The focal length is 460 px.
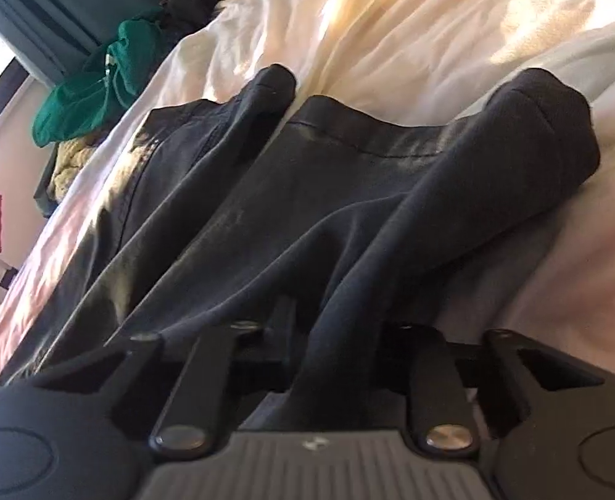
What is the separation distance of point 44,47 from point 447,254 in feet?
5.465

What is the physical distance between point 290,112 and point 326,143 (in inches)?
3.11

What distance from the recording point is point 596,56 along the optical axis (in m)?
0.182

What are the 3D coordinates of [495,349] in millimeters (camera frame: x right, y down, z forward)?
(37, 20, 84)

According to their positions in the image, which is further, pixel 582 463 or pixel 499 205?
pixel 499 205

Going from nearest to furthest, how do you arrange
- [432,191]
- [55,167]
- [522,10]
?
[432,191] < [522,10] < [55,167]

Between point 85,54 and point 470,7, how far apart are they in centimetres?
153.3

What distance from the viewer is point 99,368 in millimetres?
81

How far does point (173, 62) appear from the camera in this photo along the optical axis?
1.879 ft

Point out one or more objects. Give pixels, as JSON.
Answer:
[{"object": "trouser legs", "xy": [372, 184]}]

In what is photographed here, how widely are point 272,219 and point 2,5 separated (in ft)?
5.183

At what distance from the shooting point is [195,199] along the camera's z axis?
0.985ft

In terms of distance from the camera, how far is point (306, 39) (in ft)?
1.361

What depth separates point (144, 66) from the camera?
3.799 ft

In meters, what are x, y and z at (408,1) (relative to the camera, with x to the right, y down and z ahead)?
(0.081, -0.197, 0.323)

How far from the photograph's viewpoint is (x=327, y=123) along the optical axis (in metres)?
0.266

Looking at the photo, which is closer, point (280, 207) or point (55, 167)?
point (280, 207)

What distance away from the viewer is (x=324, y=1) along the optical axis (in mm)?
439
